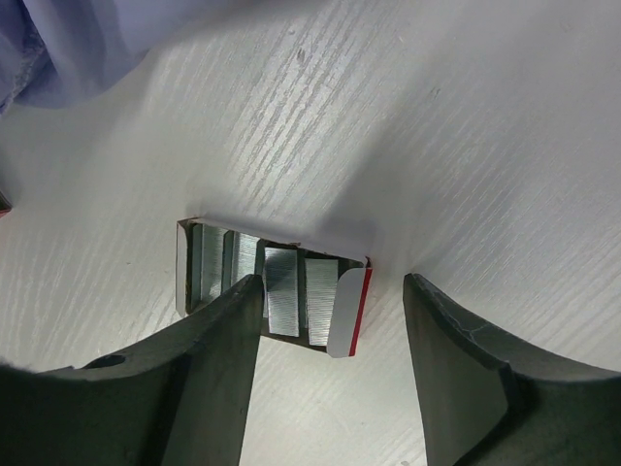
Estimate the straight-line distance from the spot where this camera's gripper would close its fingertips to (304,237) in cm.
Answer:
2.0

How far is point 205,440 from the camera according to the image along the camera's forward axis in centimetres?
8.7

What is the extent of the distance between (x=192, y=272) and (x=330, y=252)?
5.3 centimetres

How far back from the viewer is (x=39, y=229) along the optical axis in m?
0.186

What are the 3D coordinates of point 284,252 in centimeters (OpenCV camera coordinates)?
(-0.9, 0.7, 15.3)

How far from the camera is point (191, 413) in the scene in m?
0.078

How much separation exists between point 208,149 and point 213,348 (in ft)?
0.274

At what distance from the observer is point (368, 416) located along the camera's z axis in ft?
0.583

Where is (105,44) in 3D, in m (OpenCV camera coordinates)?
(-0.062, -0.057, 0.130)

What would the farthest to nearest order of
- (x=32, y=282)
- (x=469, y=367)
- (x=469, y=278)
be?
(x=32, y=282)
(x=469, y=278)
(x=469, y=367)

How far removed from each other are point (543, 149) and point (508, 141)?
11 mm

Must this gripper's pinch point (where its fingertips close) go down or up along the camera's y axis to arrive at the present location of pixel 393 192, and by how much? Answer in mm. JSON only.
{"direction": "up", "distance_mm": 31}

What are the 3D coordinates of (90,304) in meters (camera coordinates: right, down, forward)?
(-0.099, 0.032, 0.195)

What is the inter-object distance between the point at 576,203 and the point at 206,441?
0.408 feet

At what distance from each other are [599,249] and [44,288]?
8.93 inches

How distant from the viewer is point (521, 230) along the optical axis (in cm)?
13.4

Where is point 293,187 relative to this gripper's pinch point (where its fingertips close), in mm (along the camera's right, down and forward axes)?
(-14, -33, 0)

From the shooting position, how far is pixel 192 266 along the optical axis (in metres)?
0.161

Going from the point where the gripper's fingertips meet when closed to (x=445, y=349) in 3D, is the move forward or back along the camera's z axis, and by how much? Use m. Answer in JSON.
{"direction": "back", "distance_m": 0.058}

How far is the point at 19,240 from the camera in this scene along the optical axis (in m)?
0.191

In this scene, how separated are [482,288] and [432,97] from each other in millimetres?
68

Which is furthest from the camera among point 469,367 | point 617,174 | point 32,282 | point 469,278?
point 32,282

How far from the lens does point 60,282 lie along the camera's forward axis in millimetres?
195

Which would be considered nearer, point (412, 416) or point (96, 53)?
point (96, 53)

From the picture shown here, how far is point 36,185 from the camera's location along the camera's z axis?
178 millimetres

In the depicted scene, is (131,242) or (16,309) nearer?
(131,242)

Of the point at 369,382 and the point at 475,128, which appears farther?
the point at 369,382
